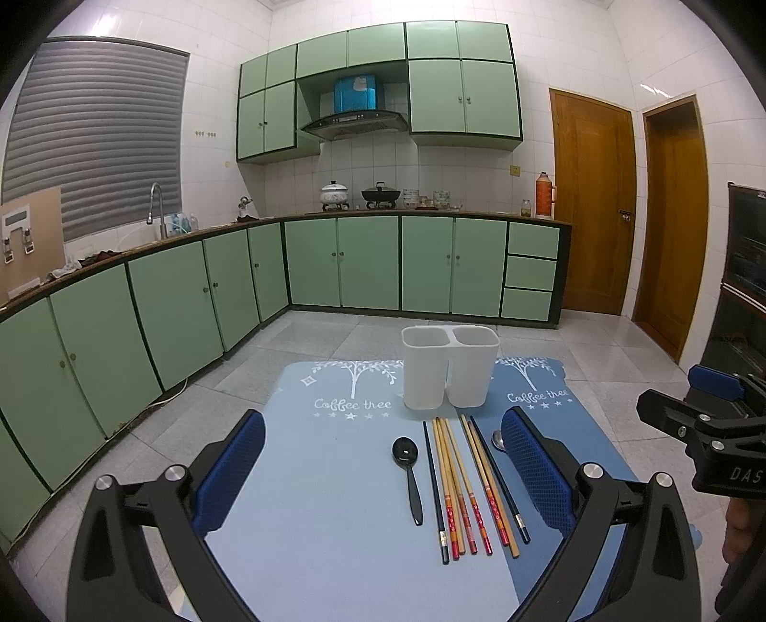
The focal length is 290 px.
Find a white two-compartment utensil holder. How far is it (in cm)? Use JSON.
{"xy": [453, 359], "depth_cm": 43.4}
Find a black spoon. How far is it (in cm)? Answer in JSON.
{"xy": [405, 450], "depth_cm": 37.6}
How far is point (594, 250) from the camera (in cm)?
207.8
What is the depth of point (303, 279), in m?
2.29
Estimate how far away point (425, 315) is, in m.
2.15
